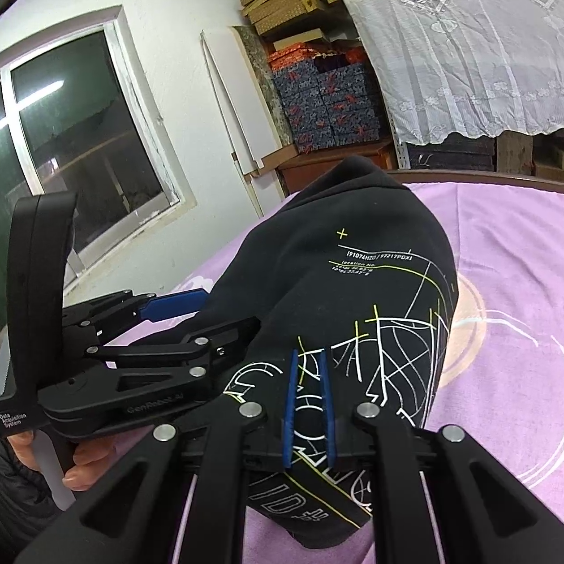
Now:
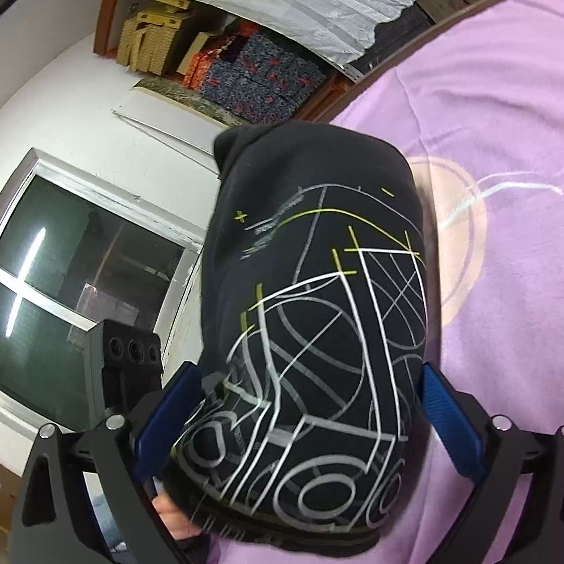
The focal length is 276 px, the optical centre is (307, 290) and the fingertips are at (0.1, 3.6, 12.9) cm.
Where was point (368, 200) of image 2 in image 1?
[446, 287]
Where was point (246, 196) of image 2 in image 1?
[357, 223]
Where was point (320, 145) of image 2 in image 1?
[428, 227]
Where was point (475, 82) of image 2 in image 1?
[516, 242]
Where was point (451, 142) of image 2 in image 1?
[480, 273]
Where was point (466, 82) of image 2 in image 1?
[509, 238]
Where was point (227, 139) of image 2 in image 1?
[356, 165]
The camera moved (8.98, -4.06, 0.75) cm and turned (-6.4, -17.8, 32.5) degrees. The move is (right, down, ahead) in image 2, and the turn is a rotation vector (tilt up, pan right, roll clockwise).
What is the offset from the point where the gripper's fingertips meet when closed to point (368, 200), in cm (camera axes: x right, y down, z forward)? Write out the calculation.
In image 1: (446, 287)
Lens distortion: noticeable, but triangulation still works here
With the camera's turn undone = (446, 287) rotated by (6.4, 17.8, -32.5) degrees = (537, 130)
Shift in x = 537 - 368 = 169 px
Pixels from centre = 537 - 307 = 230 px
Depth = (focal length * move right - pixels from centre * move ahead) / shift = (276 * 8.98 - 230 * 0.75) / 169 = (2478.48 - 172.5) / 169 = 2305.98 / 169 = 13.6 cm
Right of the camera: about 3.2 cm
Down from the camera: about -4.7 cm
From the fingertips = (right, down, depth) - fingertips = (3.2, -4.7, 13.6) - (0.1, 3.6, 12.9) = (3.1, -8.3, 0.7) cm
Between the fingers? no
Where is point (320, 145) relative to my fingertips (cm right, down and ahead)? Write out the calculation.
In image 1: (428, 227)
Lens distortion: noticeable, but triangulation still works here
With the camera's turn undone = (428, 227) rotated by (6.4, 17.8, -32.5) degrees = (473, 82)
Shift in x = 473 - 320 = 153 px
Pixels from centre = 473 - 307 = 166 px
Depth = (focal length * move right - pixels from centre * move ahead) / shift = (276 * 8.98 - 166 * 0.75) / 153 = (2478.48 - 124.5) / 153 = 2353.98 / 153 = 15.4 cm
Right of the camera: about 0.8 cm
Down from the camera: about -9.0 cm
From the fingertips = (right, down, depth) - fingertips = (0.8, -9.0, 15.4) - (0.1, 3.6, 12.9) = (0.7, -12.6, 2.5) cm
Between the fingers? no
